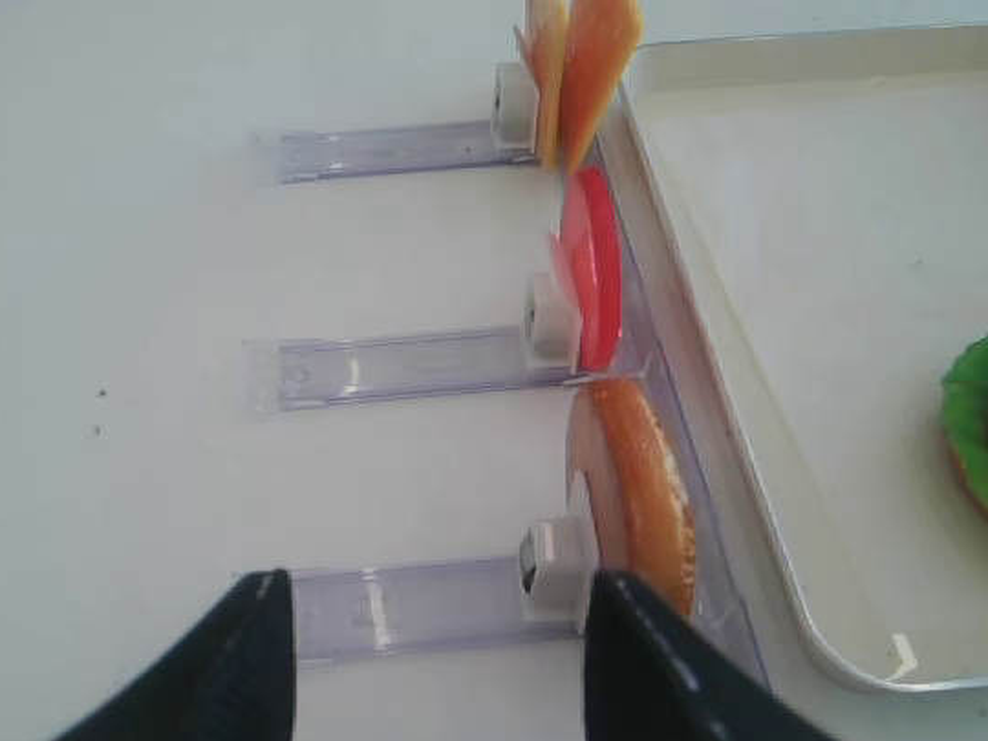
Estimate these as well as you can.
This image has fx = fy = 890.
Along the gripper's axis, how far is the tray near x=831, y=172 ahead of the jaws (cm)? No need to be exact. Don't use digits. -> Eighteen centimetres
So is the tray near x=831, y=172 left of the fingers, or right of them? -> Right
